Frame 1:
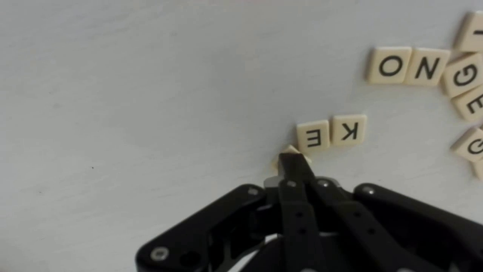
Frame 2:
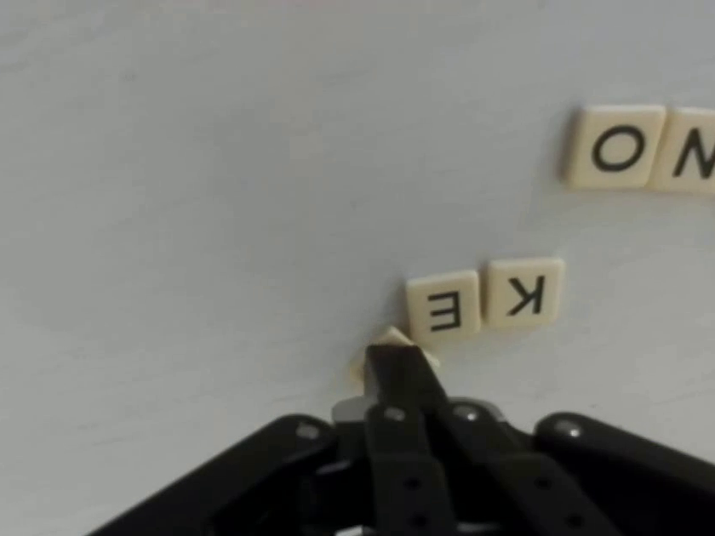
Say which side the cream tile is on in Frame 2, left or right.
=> Right
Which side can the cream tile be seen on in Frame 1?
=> Right
